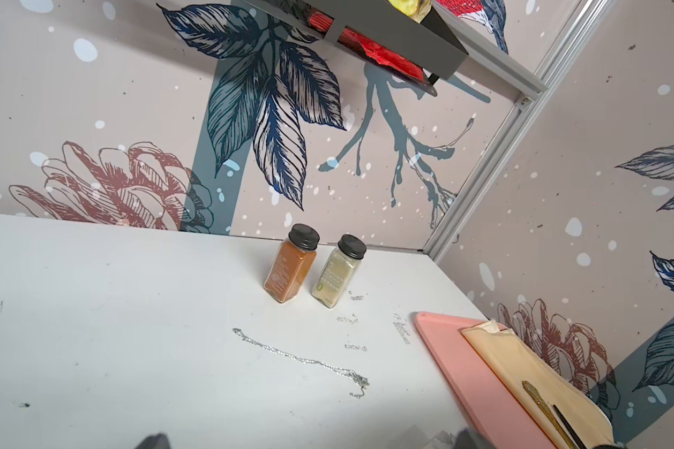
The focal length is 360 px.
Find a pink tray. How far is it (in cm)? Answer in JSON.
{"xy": [493, 409], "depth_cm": 54.1}
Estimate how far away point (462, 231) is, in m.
0.921
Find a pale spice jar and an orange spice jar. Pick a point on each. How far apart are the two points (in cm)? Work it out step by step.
Pale spice jar: pixel (343, 262), depth ≈ 53.5 cm
Orange spice jar: pixel (297, 253), depth ≈ 49.4 cm
Gap in the image plane ≈ 6.8 cm
Depth gap = 53.5 − 49.4 = 4.1 cm
Total distance = √(gap in the image plane² + depth gap²) = √(6.8² + 4.1²) = 7.9 cm
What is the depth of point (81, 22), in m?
0.405
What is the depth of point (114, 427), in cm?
31.3
